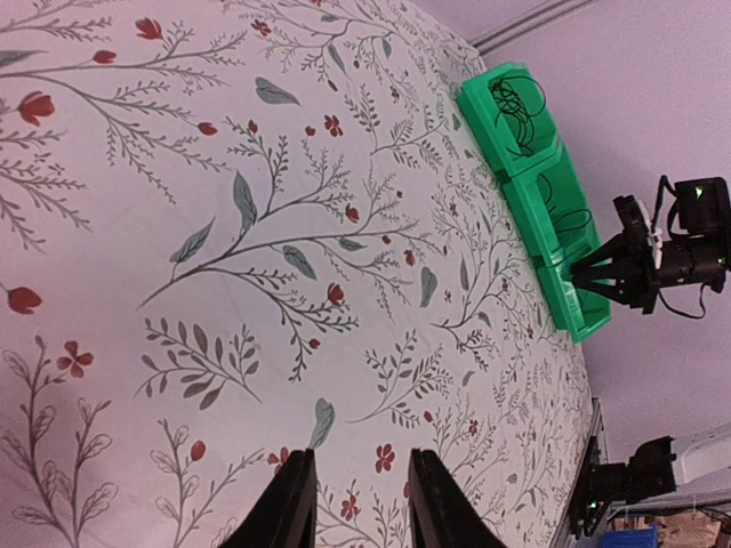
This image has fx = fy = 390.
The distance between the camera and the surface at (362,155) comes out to 25.1 centimetres.
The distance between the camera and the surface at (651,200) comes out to 53.8 centimetres.
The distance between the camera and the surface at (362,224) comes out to 23.2 centimetres.
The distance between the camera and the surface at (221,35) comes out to 18.3 centimetres.
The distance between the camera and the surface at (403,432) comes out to 21.1 centimetres.
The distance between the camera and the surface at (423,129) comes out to 33.1 centimetres.
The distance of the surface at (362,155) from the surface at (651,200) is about 57.8 centimetres.
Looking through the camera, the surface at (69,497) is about 8.6 centimetres away.
